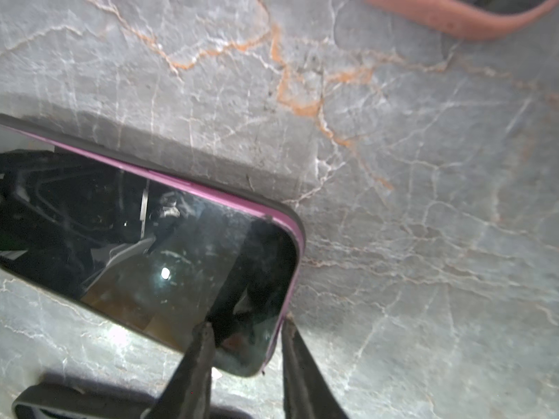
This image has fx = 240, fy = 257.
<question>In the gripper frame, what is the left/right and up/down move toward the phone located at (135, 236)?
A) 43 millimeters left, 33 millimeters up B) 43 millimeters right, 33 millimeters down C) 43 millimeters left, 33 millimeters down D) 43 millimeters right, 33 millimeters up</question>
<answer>A</answer>
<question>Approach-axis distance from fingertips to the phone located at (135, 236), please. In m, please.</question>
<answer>0.018 meters</answer>
